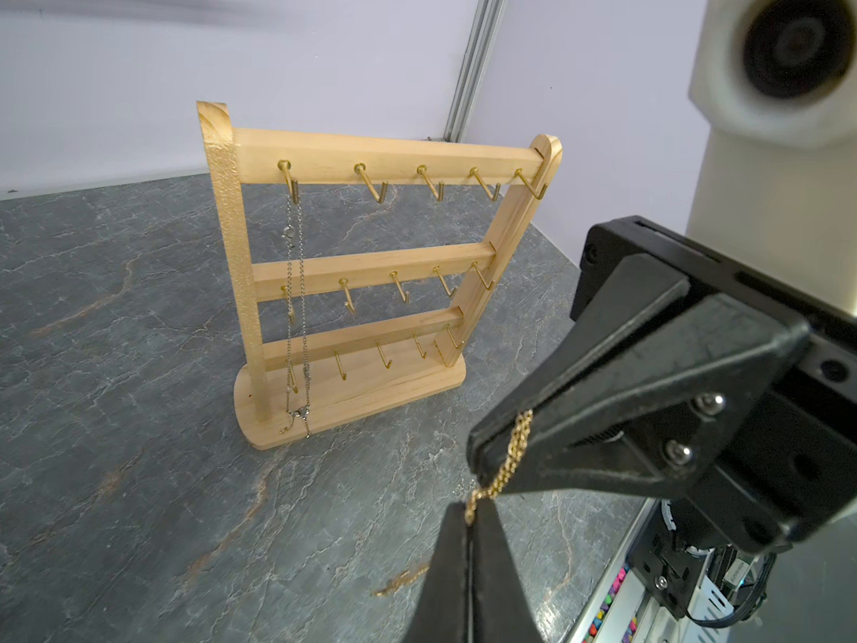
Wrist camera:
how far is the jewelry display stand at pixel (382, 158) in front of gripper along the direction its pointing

16.7 centimeters.

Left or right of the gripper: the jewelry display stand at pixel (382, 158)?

Left.

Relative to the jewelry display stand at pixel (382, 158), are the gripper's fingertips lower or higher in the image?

Lower.

